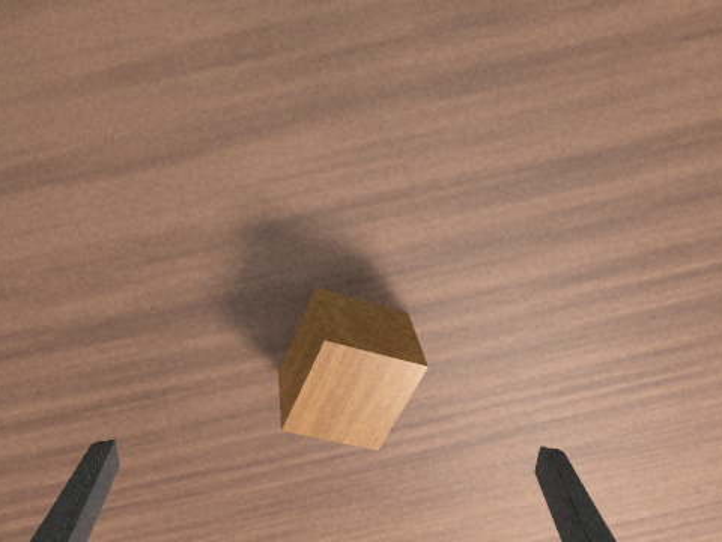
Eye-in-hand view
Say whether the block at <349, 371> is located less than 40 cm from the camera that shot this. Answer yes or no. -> Yes
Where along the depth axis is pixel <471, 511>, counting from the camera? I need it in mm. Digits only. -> 220
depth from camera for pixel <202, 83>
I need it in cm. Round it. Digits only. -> 13
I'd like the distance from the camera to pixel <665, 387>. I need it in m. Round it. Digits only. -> 0.20
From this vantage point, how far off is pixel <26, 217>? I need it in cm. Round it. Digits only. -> 14
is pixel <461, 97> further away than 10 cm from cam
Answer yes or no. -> Yes
